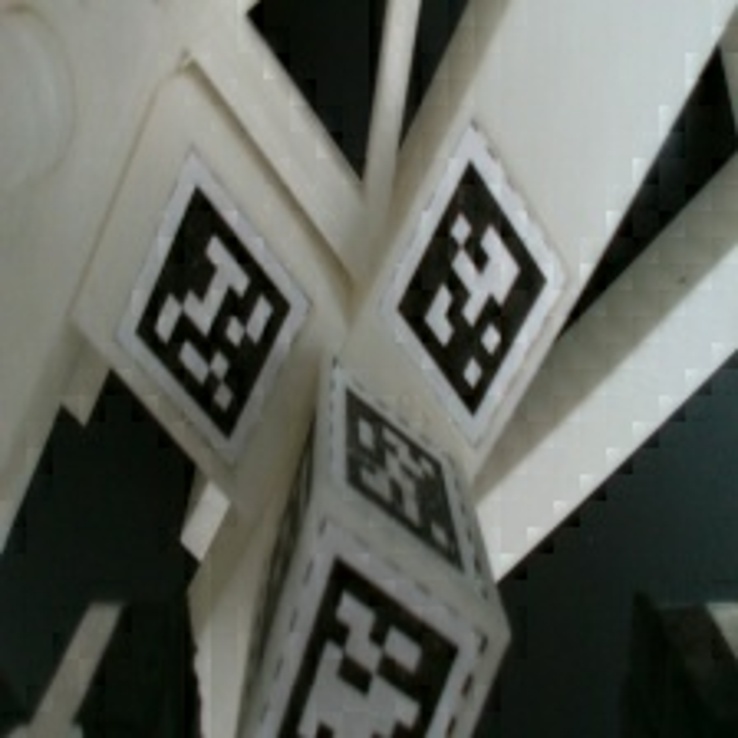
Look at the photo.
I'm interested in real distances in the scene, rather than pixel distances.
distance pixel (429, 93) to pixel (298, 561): 2.7 in
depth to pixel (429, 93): 4.4 in
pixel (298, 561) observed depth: 2.8 in
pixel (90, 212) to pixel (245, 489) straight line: 1.5 in
